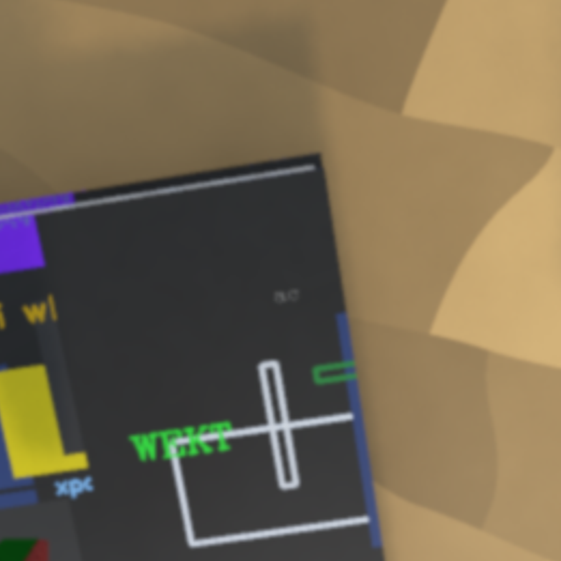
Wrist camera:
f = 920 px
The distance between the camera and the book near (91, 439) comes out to 14.7 centimetres.
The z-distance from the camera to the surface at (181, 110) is 16.0 centimetres.
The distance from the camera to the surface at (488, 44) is 15.6 centimetres.
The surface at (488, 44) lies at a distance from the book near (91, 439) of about 9.3 centimetres.
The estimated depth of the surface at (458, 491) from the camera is 17.5 centimetres.
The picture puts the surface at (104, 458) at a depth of 14.7 centimetres.
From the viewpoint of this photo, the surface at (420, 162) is 16.1 centimetres away.
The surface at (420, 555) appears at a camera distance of 17.8 centimetres.
